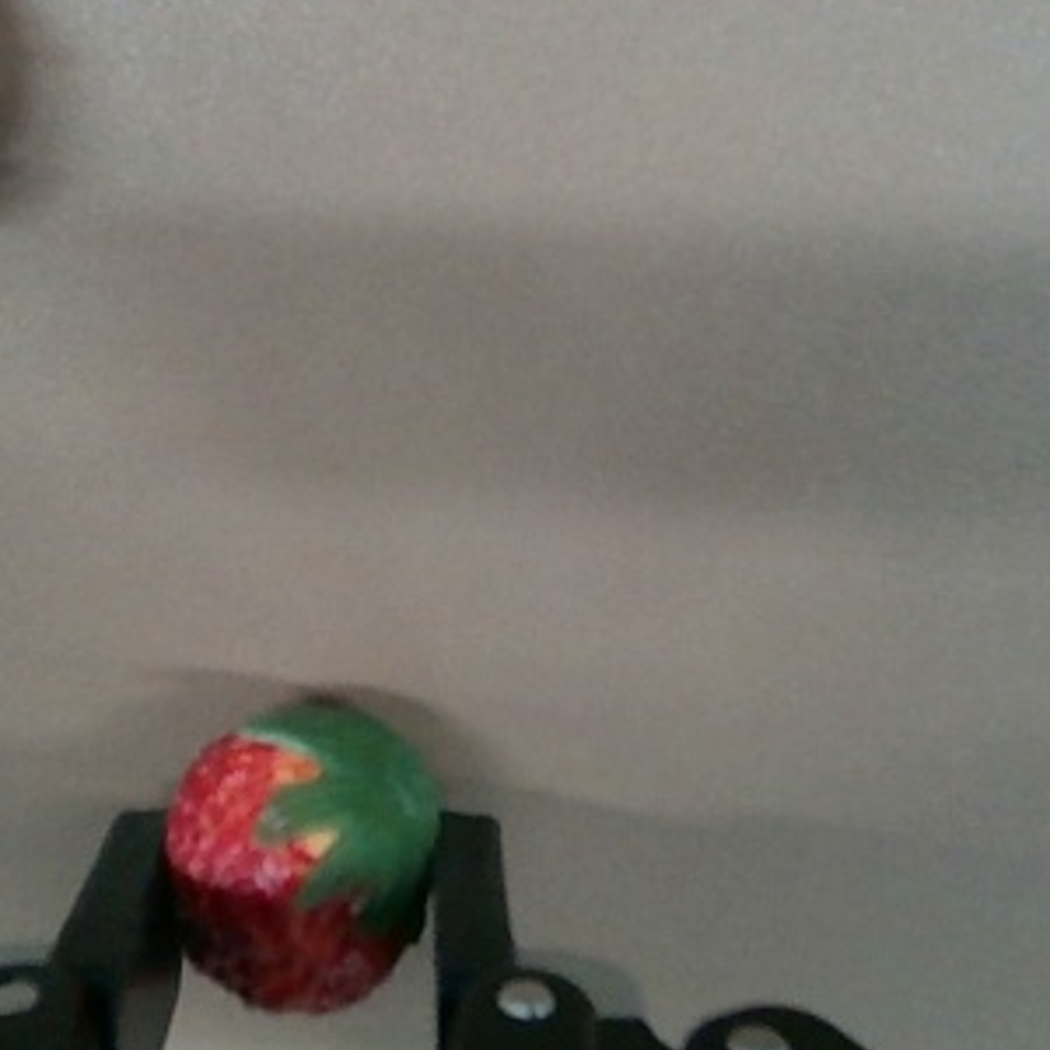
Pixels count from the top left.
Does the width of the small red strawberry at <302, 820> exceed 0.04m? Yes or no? no
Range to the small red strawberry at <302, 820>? 5.6in
